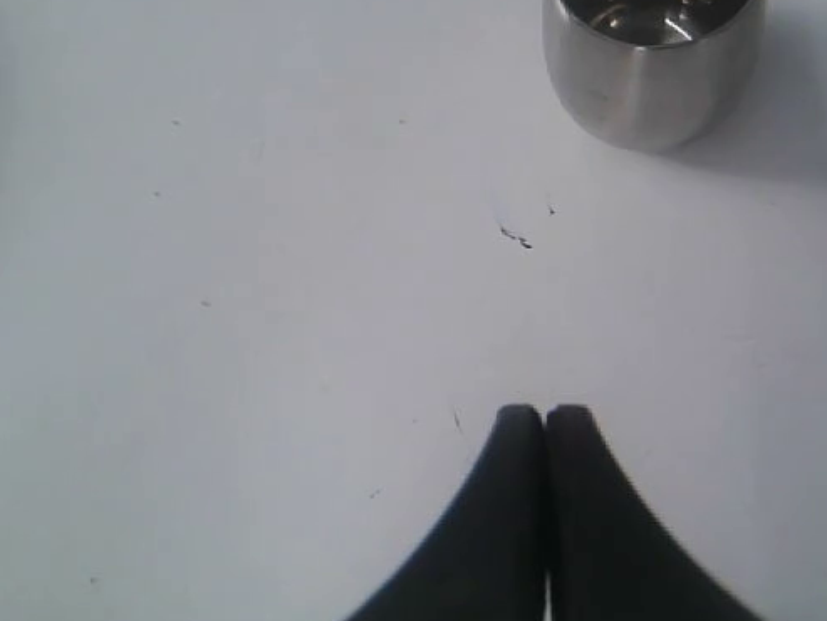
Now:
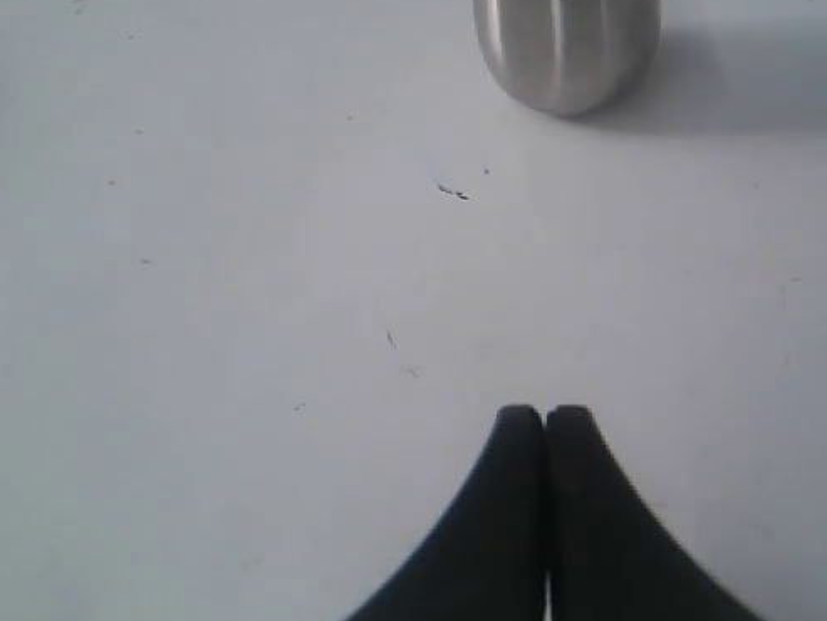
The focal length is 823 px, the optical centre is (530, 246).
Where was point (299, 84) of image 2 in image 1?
[345, 62]
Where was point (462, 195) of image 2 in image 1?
[524, 242]
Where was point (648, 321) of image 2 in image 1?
[709, 433]
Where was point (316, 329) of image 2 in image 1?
[379, 407]
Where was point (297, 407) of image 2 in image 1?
[366, 498]
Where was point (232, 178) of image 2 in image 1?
[283, 196]
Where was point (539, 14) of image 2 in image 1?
[621, 86]
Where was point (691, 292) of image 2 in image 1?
[756, 401]
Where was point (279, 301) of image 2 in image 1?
[341, 367]
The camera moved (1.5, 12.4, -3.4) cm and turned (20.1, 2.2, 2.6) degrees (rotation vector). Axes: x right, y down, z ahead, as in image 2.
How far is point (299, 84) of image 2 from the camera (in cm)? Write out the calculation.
Same point in image 1: (345, 62)
Lens distortion: small
Corrected for the turn = (345, 62) rotated by (-20.1, -2.2, -2.6) degrees = (313, 363)
Disparity in y = 363 - 84 = 279 px
Pixels from centre = 363 - 246 = 117 px
Depth = (focal length * move down - pixels from centre * move ahead) / disparity = (823 * 12.4 - 117 * (-3.4)) / 279 = (10205.2 - (-397.8)) / 279 = 10603 / 279 = 38.0 cm
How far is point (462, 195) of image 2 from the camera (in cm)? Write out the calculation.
Same point in image 1: (524, 242)
Lens distortion: small
Corrected for the turn = (524, 242) rotated by (-20.1, -2.2, -2.6) degrees = (497, 544)
Disparity in y = 544 - 195 = 349 px
Pixels from centre = 544 - 246 = 298 px
Depth = (focal length * move down - pixels from centre * move ahead) / disparity = (823 * 12.4 - 298 * (-3.4)) / 349 = (10205.2 - (-1013.2)) / 349 = 11218.4 / 349 = 32.1 cm
